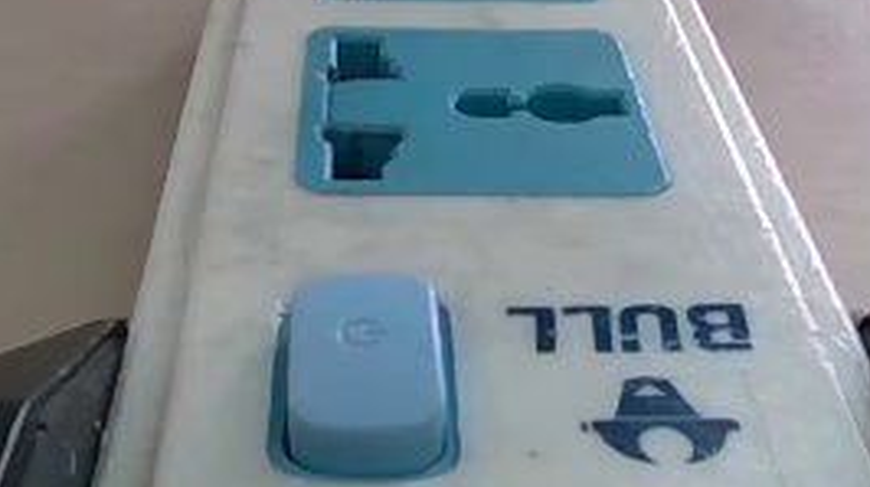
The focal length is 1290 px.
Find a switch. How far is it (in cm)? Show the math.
Position in the image: (367, 344)
Edges: (286, 377), (449, 377)
Size in the image = 449 - 286 = 163 px
Physical size: about 1.1 cm
Depth = focal length * physical size / size in the image = 1290 * 1.1 / 163 = 8.7 cm
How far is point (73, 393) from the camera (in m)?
0.089
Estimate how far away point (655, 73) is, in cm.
13.7
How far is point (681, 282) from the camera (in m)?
0.104
